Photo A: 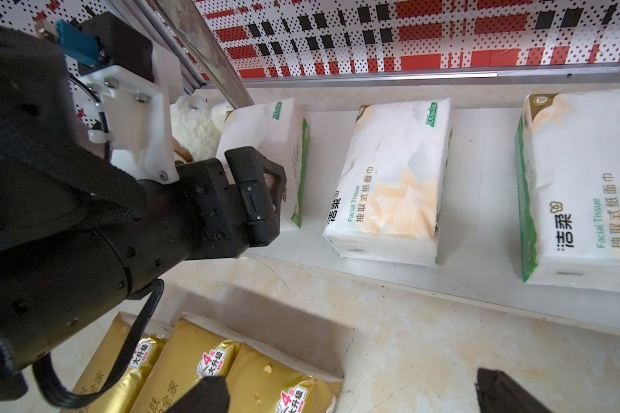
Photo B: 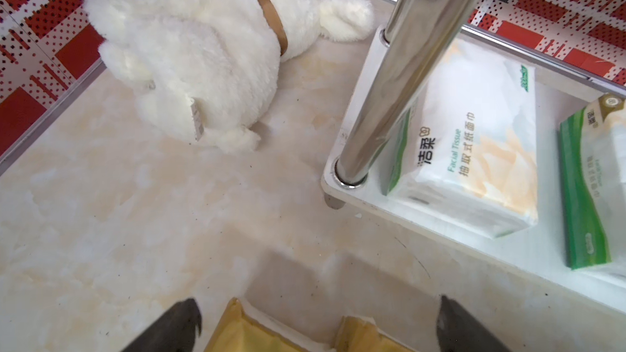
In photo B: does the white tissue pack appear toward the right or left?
right
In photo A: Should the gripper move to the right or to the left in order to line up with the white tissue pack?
right
